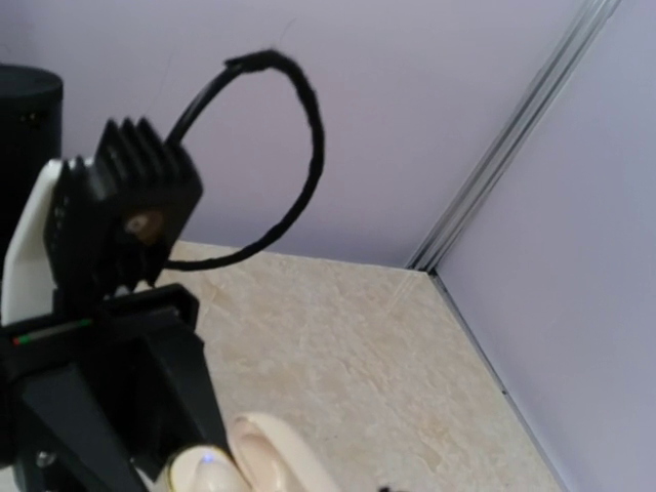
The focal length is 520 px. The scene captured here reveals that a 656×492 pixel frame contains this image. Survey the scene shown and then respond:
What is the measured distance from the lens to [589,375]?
653 mm

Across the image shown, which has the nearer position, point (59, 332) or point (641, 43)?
point (59, 332)

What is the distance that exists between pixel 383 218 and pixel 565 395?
15.44 inches

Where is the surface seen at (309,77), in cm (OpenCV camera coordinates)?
(-1.7, -21.0, 63.3)

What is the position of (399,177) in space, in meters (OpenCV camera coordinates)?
(0.119, -0.107, 0.805)

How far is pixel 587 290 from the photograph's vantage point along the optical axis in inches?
26.57

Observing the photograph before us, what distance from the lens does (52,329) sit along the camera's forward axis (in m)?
0.164

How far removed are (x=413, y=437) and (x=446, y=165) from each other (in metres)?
0.435

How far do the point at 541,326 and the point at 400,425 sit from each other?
0.288 meters

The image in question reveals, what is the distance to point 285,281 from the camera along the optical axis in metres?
0.704

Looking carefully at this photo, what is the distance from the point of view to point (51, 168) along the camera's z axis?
135 mm

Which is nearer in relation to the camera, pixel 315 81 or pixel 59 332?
pixel 59 332

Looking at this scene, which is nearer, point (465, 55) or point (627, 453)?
point (627, 453)

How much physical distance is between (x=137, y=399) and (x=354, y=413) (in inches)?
16.75

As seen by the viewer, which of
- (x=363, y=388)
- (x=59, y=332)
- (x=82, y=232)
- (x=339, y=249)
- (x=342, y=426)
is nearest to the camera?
(x=82, y=232)

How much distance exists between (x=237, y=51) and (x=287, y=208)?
259mm

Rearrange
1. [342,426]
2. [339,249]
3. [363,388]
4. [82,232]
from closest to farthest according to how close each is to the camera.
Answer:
[82,232] → [342,426] → [363,388] → [339,249]

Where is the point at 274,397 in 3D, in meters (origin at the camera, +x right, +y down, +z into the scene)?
(-0.051, 0.160, 0.542)

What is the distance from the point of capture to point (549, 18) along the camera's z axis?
2.259ft

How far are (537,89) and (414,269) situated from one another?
1.250 feet

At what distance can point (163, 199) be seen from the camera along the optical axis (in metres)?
0.132

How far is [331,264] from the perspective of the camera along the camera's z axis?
78.6 centimetres

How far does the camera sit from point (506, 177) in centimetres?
82.2
